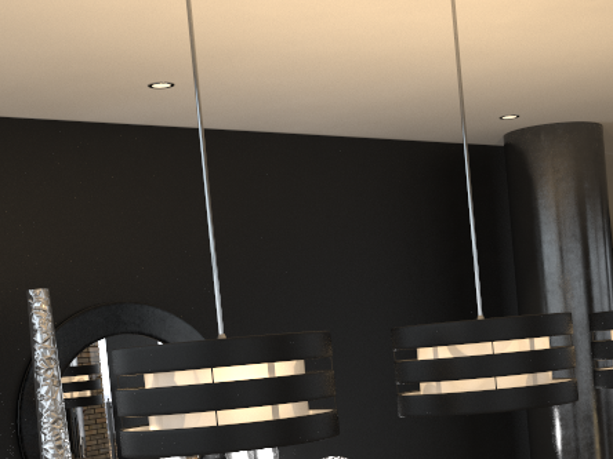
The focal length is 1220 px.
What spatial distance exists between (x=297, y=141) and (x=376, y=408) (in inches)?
56.6

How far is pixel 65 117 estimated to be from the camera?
554cm

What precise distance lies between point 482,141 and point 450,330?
3.81m

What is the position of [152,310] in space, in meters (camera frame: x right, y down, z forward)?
(-0.70, 0.38, 5.65)

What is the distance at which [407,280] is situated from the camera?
6.63 meters

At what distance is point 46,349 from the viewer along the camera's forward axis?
16.1 ft

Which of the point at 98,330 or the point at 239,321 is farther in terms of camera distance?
the point at 239,321

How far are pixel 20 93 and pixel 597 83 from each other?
2.52 meters

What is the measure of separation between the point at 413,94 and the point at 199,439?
10.2 ft

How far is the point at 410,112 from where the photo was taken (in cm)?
600

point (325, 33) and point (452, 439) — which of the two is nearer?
point (325, 33)

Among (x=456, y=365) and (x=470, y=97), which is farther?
(x=470, y=97)

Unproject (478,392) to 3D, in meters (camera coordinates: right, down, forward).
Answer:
(0.47, 0.44, 3.30)

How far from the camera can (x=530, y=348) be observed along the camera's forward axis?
3410mm

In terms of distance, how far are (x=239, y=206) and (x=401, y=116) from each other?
90cm

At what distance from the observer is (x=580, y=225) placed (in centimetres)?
654

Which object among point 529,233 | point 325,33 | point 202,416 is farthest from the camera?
point 529,233

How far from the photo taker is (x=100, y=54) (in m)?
4.51

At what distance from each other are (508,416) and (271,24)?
11.4 ft

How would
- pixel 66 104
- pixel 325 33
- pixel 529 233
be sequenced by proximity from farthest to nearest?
pixel 529 233 > pixel 66 104 > pixel 325 33

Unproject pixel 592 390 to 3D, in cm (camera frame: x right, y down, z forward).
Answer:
(155, 86, 645)

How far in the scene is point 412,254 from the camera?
6.67 metres

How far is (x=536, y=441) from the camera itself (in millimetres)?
6588
